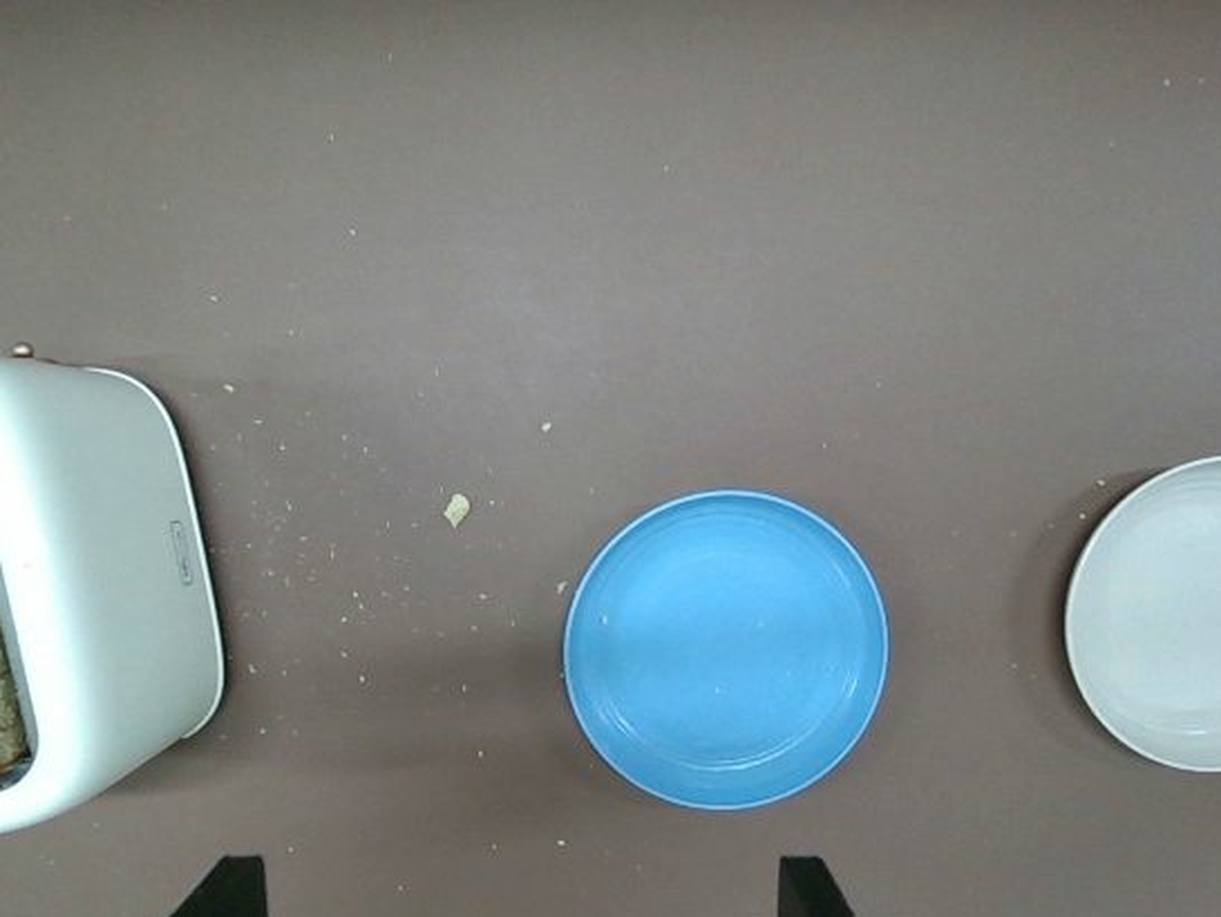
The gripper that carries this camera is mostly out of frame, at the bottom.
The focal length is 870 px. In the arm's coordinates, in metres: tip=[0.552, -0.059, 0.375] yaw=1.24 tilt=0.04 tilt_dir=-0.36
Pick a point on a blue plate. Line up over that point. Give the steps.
Blue plate: pixel (723, 647)
Going straight down, the gripper lands at: (564, 566)
Error right in the image ≈ 0.099 m
Error up in the image ≈ -0.054 m
Image right, in the arm's axes = (cos(yaw), sin(yaw)) = (cos(1.24), sin(1.24)) = (0.325, 0.946)
Image up, in the arm's axes = (-sin(yaw), cos(yaw)) = (-0.946, 0.325)
Move = error right · image right + error up · image up = 0.099 · (0.325, 0.946) + (-0.054) · (-0.946, 0.325) = (0.083, 0.076) m
New position = tip + move = (0.552, -0.059) + (0.083, 0.076) = (0.635, 0.017) m
Distance to move = √(0.083² + 0.076²) = 0.113 m
Already lined up (within 0.02 m)? 0.113 ≥ 0.02, so no
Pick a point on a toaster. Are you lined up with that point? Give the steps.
Toaster: pixel (59, 459)
Going straight down, the gripper lands at: (564, 566)
Error right in the image ≈ -0.230 m
Error up in the image ≈ 0.078 m
Image right, in the arm's axes = (cos(yaw), sin(yaw)) = (cos(1.24), sin(1.24)) = (0.325, 0.946)
Image up, in the arm's axes = (-sin(yaw), cos(yaw)) = (-0.946, 0.325)
Move = error right · image right + error up · image up = -0.230 · (0.325, 0.946) + 0.078 · (-0.946, 0.325) = (-0.149, -0.192) m
New position = tip + move = (0.552, -0.059) + (-0.149, -0.192) = (0.403, -0.251) m
Distance to move = √((-0.149)² + (-0.192)²) = 0.243 m
Lined up (within 0.02 m)? 0.243 ≥ 0.02, so no
